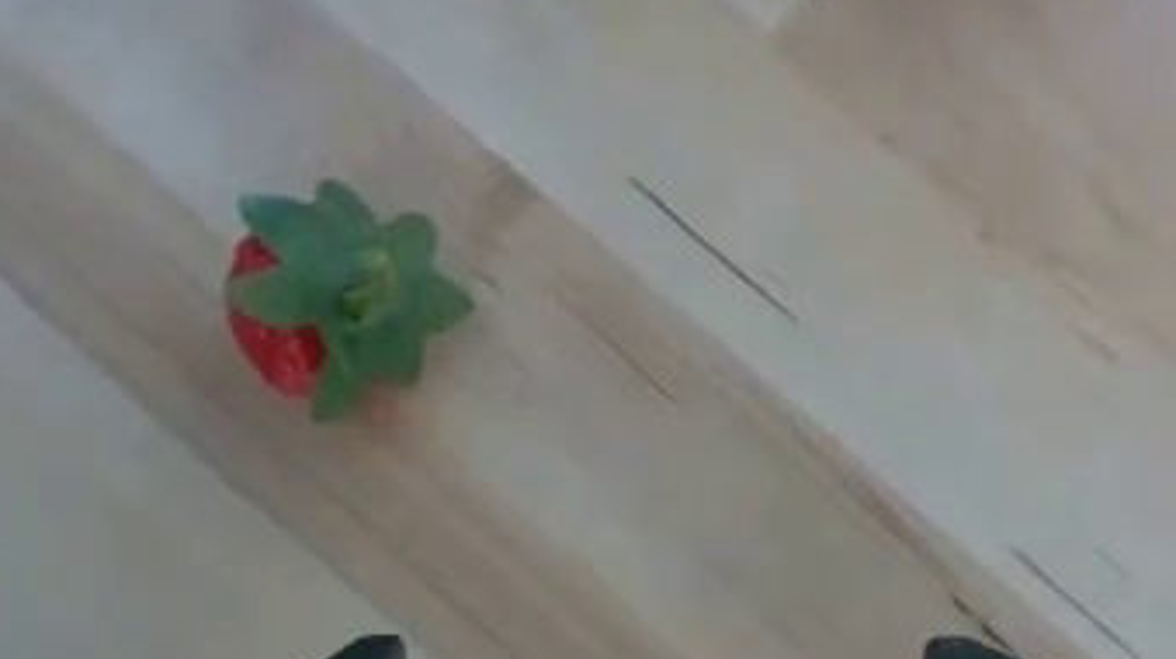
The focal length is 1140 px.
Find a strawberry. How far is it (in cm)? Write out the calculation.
Location: (341, 300)
Opposite edges: (235, 331), (435, 244)
Size in pixels = √((435 - 235)² + (331 - 244)²) = 218 px
True size ≈ 3.5 cm
Distance = focal length × true size / size in pixels = 1140 × 3.5 / 218 = 18.3 cm
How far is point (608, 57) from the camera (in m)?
0.195
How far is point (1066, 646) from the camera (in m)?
0.177
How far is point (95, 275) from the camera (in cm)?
20.7
